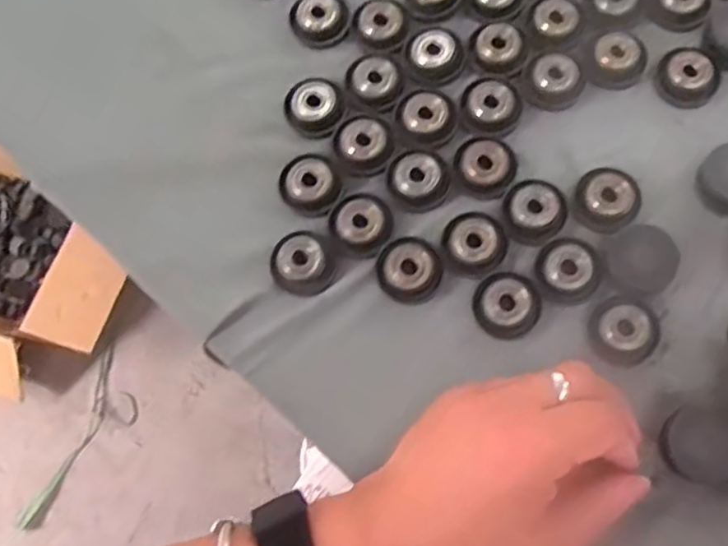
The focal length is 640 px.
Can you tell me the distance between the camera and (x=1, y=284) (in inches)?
43.78

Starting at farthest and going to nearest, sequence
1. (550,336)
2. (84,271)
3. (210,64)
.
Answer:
(84,271) > (210,64) > (550,336)

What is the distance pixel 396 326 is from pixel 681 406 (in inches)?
5.32

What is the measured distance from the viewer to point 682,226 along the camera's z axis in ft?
0.97

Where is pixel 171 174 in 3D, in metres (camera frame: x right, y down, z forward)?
(-0.094, -0.049, 0.335)

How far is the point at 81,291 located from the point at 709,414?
89.7 cm

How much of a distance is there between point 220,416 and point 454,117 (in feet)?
2.59

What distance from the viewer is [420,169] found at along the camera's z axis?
316 millimetres

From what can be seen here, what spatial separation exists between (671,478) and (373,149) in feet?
0.69

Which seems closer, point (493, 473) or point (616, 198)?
point (493, 473)

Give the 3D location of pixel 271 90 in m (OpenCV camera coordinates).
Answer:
(-0.047, -0.096, 0.348)

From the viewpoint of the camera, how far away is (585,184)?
0.30 m

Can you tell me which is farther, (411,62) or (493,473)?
(411,62)

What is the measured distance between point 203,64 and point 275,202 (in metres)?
0.10

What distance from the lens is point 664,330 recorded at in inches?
11.10

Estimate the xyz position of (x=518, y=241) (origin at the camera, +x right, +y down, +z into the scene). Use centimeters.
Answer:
(7.6, -1.5, 30.5)

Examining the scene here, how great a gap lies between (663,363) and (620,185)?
86 mm

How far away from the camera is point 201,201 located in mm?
329

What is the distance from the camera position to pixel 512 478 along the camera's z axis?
0.22m

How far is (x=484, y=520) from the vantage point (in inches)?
8.70

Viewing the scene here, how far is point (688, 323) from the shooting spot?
28.2cm

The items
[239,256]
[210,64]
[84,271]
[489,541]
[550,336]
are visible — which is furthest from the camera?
[84,271]

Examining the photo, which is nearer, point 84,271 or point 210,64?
point 210,64
